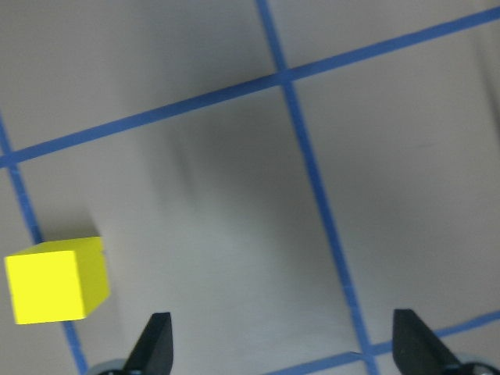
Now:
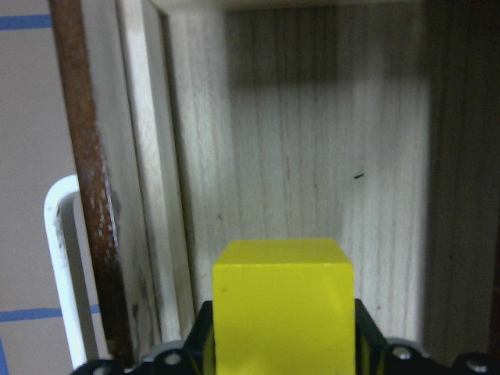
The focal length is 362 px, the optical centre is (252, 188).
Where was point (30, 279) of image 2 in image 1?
[398, 303]
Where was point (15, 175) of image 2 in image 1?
[376, 197]
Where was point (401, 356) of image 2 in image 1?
on the gripper
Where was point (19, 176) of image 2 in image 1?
[380, 198]
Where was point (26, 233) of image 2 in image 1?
[392, 254]
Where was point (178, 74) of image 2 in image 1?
out of view
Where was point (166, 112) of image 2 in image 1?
out of view
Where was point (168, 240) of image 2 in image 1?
out of view
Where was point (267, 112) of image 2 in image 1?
out of view
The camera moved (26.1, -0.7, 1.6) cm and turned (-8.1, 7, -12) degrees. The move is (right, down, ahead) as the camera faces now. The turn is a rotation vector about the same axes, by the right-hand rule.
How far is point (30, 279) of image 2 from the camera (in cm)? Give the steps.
Match in image 1: (398, 303)
Lens distortion: small
Without the rotation = (398, 303) rotated by (8.1, -7, 12) degrees = (325, 267)
Shift in x = 325 − 30 = 295 px
Pixels from centre = 325 − 252 = 73 px
Depth = (focal length × move right − pixels from centre × move ahead) / shift = (362 × 26.1 − 73 × 1.6) / 295 = (9448.2 − 116.8) / 295 = 9331.4 / 295 = 31.6 cm
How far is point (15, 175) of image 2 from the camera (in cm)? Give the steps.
Match in image 1: (376, 197)
Lens distortion: small
Without the rotation = (376, 197) rotated by (8.1, -7, 12) degrees = (330, 167)
Shift in x = 330 − 15 = 315 px
Pixels from centre = 330 − 252 = 78 px
Depth = (focal length × move right − pixels from centre × move ahead) / shift = (362 × 26.1 − 78 × 1.6) / 315 = (9448.2 − 124.8) / 315 = 9323.4 / 315 = 29.6 cm
